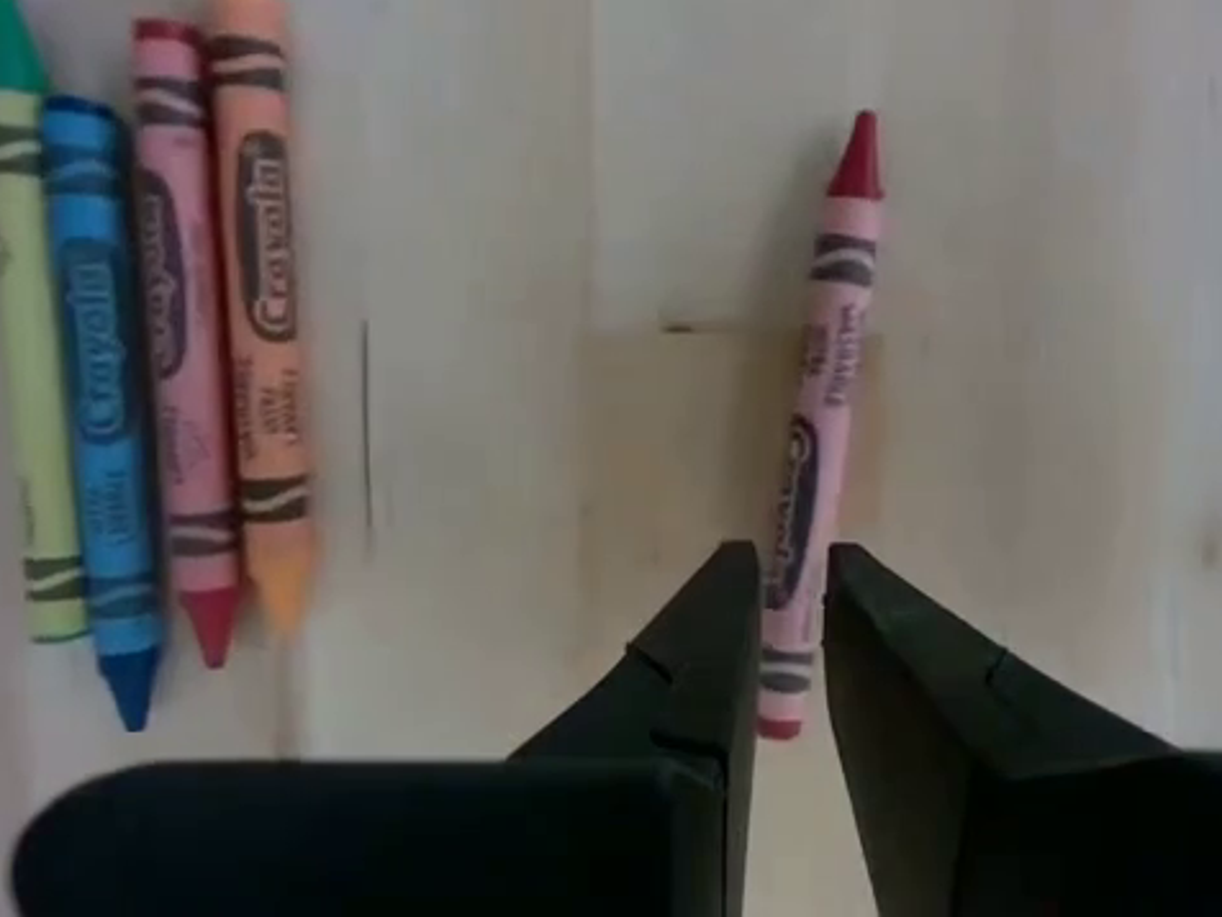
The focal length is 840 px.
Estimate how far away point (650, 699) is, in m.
0.07
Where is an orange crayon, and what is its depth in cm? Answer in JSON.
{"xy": [273, 335], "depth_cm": 12.0}
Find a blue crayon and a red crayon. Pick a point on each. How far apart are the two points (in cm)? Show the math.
Blue crayon: pixel (83, 132), depth ≈ 11.5 cm
Red crayon: pixel (848, 235), depth ≈ 11.8 cm
Difference across the image ≈ 10.7 cm
Depth difference = 11.8 - 11.5 = 0.3 cm
Distance = √(difference across the image² + depth difference²) = √(10.7² + 0.3²) = 10.7 cm
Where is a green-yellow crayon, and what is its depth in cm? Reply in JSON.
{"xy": [8, 60], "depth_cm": 11.3}
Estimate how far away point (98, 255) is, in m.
0.12
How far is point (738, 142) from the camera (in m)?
0.12
